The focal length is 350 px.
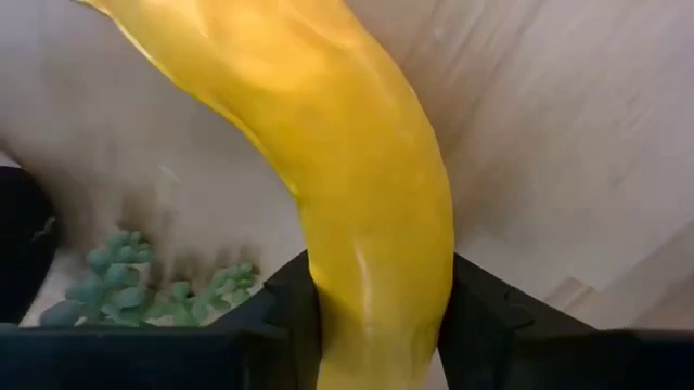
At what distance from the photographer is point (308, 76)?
6.2cm

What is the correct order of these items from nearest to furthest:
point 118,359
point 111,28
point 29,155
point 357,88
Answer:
point 118,359, point 357,88, point 111,28, point 29,155

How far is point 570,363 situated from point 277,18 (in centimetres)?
6.9

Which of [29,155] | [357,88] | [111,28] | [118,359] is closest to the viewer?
[118,359]

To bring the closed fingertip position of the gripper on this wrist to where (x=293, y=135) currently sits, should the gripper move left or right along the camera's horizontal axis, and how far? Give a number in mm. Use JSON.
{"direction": "left", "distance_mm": 21}

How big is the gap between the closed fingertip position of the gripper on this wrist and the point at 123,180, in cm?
8.5

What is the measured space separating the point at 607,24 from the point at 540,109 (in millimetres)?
21

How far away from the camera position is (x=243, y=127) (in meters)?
0.070

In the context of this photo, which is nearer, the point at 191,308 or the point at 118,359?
the point at 118,359

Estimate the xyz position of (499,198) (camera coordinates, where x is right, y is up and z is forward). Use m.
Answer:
(0.041, 0.000, 0.095)

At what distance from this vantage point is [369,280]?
0.072 meters

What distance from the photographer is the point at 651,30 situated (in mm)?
73

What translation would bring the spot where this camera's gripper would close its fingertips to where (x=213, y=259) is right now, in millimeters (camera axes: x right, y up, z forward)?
(-57, -2, 10)

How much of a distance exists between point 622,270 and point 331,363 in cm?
8.7

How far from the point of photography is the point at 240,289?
0.389 ft

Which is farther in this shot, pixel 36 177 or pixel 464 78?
pixel 36 177

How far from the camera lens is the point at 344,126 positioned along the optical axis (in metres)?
0.064

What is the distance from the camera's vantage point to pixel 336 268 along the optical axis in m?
0.073

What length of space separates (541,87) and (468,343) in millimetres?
60

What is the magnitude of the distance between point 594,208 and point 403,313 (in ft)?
0.198

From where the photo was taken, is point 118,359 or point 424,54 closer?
point 118,359

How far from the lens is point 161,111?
96mm

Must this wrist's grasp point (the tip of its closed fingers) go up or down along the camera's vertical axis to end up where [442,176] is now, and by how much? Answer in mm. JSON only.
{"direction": "up", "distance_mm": 24}

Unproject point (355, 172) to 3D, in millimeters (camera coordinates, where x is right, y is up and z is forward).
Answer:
(1, 5, 66)

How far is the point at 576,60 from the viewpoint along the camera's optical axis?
7.7cm

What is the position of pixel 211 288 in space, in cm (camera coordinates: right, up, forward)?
(-4.7, -3.1, 11.9)
